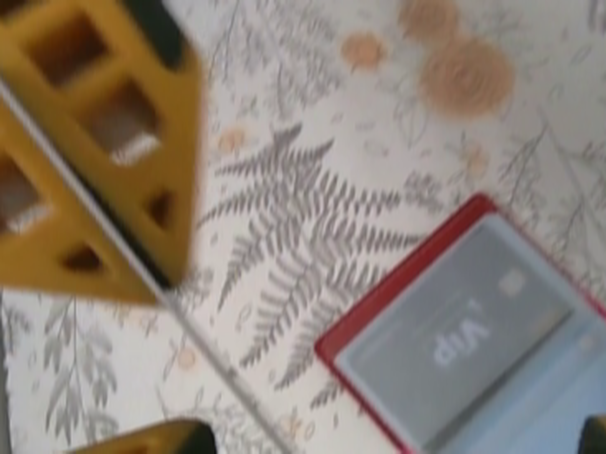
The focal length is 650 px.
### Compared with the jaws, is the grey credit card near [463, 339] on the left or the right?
Right.

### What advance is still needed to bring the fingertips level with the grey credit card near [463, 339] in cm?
15.6 centimeters.

